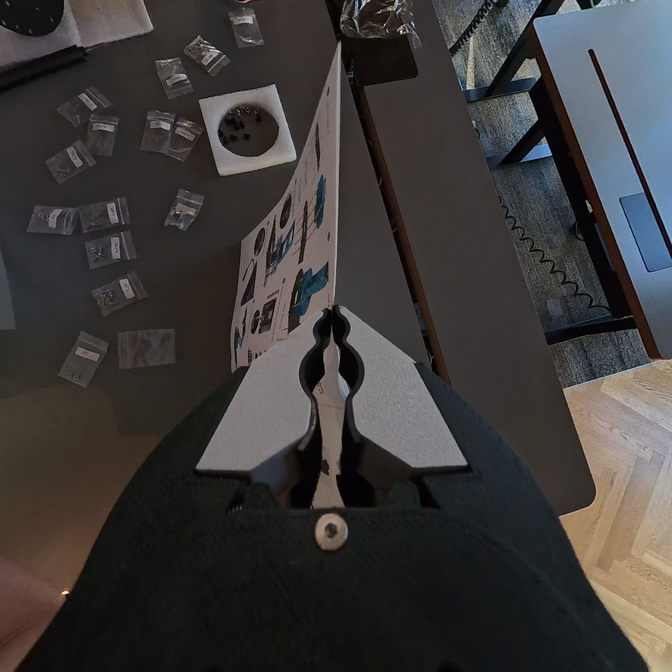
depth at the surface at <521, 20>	69.4 inches.
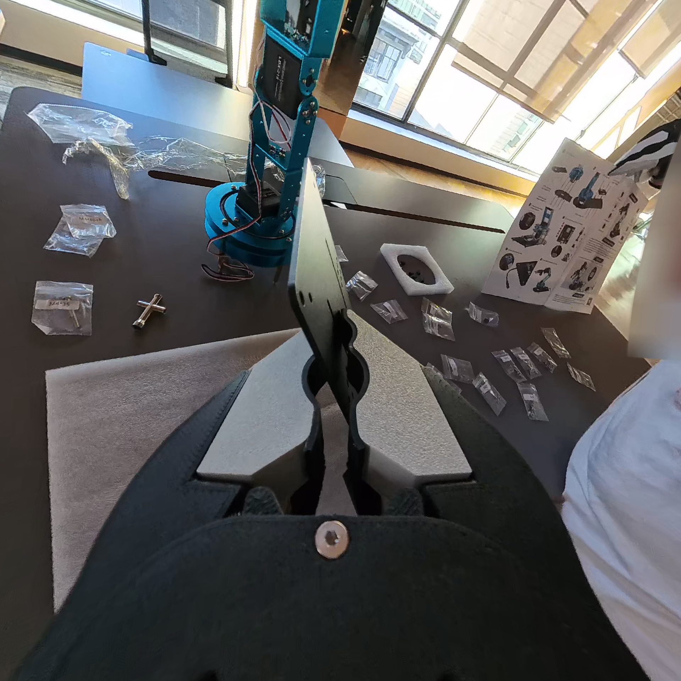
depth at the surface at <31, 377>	9.2 inches.
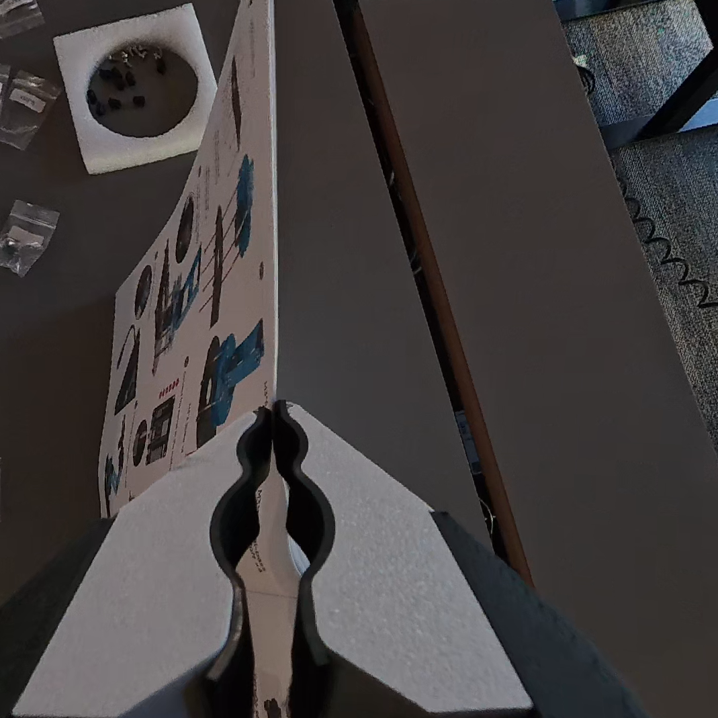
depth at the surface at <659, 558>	15.8 inches.
